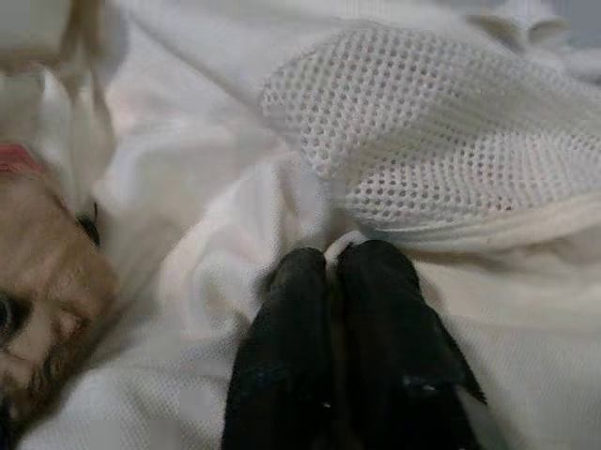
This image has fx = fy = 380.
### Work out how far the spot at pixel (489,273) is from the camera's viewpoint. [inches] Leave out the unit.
3.6

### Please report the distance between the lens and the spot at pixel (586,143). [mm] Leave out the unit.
89

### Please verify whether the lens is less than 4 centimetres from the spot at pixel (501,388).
nope

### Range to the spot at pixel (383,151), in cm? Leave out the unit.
8.1

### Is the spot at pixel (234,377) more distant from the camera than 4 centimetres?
yep

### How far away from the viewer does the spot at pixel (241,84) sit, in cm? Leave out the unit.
9.4

